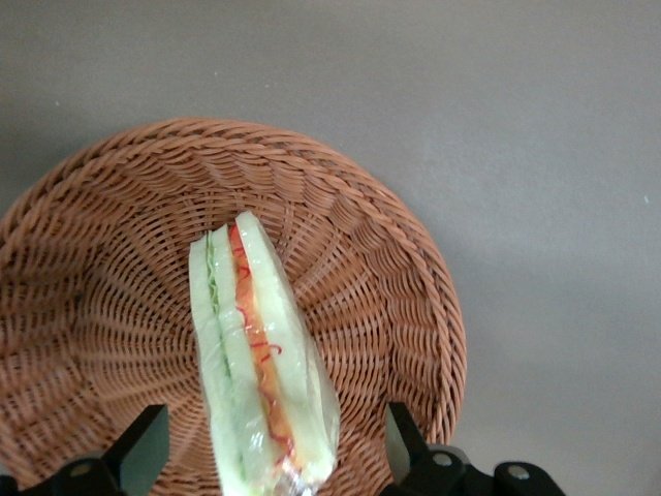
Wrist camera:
What's the z-distance of the spot at pixel x=441, y=149 from the camera (cm)? Digits only.
26.6
What's the camera depth reading for the spot at pixel x=522, y=105 (cm)? Digits only.
26.2
Estimate how far from the lens the spot at pixel x=266, y=143 is. Answer in cm. Digits only.
20.5
Estimate the camera's range to the spot at pixel x=61, y=241. Answer in cm. Digits only.
23.4
Guess how far the spot at pixel x=94, y=235 is from the lens. Answer in cm. Digits only.
24.9
Could you work out the distance between the spot at pixel x=432, y=298 and the spot at pixel x=61, y=241 (cm)? Digits only.
21.8
how far away is the spot at pixel x=522, y=105 from the spot at pixel x=400, y=36
Answer in cm. Digits only.
9.2
